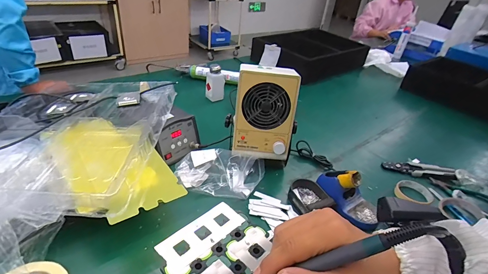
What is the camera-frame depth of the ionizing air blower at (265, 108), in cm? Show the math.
Opposite edges: (274, 67), (258, 158)
Physical size across the view ≈ 23.2 cm
Size in pixels = √((274 − 258)² + (158 − 67)²) = 92 px
Focal length ≈ 280 px
Distance from the camera = focal length × physical size / size in pixels = 280 × 23.2 / 92 = 70.6 cm
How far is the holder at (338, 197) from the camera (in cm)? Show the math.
Opposite edges: (289, 188), (376, 210)
Physical size across the view ≈ 20.2 cm
Size in pixels = √((376 − 289)² + (210 − 188)²) = 90 px
Distance from the camera = focal length × physical size / size in pixels = 280 × 20.2 / 90 = 62.8 cm
